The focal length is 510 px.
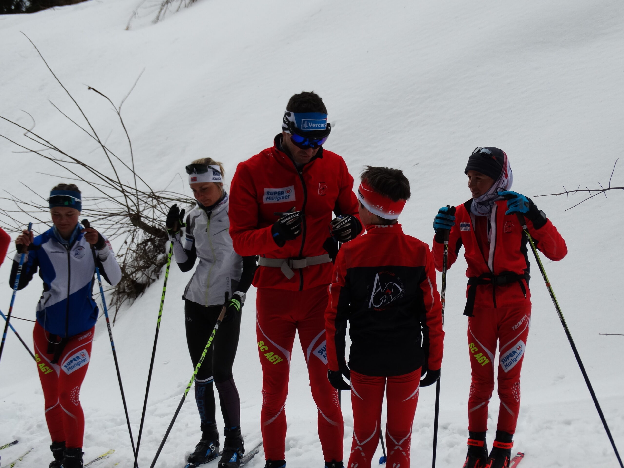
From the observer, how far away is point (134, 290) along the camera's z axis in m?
6.78

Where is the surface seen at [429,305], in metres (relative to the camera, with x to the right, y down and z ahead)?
(0.55, 0.33, 2.41)

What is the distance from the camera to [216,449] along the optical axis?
11.3ft

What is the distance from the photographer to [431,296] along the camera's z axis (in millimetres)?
2404

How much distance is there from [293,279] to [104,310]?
1489mm

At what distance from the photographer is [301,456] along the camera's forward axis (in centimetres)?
336

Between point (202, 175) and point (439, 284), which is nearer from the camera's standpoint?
point (202, 175)

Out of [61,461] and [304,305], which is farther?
[61,461]

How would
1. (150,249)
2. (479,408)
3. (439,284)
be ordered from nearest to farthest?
(479,408) < (439,284) < (150,249)

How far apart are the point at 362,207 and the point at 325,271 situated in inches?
18.7

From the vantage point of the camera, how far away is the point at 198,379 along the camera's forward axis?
3.39m

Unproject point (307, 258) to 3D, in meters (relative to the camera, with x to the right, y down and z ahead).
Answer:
(-0.03, 0.14, 2.78)

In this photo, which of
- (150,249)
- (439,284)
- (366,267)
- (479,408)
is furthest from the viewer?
(150,249)

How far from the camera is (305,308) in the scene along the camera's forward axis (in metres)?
2.79

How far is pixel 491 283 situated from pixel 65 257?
267 centimetres

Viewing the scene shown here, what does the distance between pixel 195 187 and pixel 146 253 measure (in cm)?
403

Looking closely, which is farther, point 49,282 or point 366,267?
point 49,282

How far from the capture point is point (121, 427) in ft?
13.9

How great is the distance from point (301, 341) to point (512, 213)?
1.40 metres

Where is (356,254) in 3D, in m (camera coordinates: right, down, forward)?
(0.21, 0.10, 2.43)

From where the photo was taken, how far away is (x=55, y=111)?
12.9m

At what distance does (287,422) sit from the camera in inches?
144

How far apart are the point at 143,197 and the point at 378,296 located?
5991 mm
